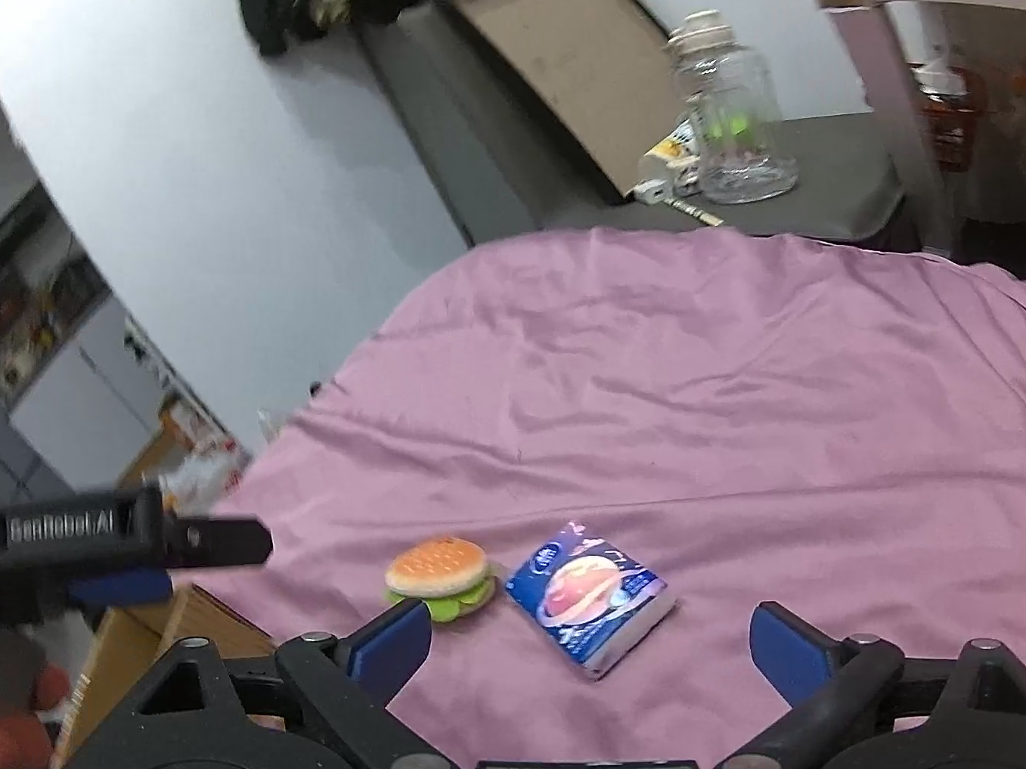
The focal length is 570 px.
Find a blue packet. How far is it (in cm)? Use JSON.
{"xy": [594, 600], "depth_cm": 24.1}
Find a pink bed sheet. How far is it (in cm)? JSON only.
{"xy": [918, 451], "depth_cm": 24.8}
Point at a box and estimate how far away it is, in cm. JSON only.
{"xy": [137, 634], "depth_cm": 32.5}
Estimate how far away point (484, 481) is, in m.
0.364
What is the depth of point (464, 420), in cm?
41.9
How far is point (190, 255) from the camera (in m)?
1.069
